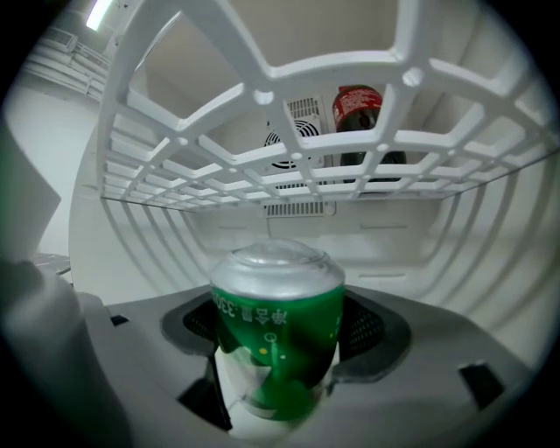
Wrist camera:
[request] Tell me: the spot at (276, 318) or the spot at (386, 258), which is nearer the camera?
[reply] spot at (276, 318)
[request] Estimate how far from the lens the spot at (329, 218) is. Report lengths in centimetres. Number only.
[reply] 15.1
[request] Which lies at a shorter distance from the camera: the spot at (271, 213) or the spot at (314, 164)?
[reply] spot at (314, 164)
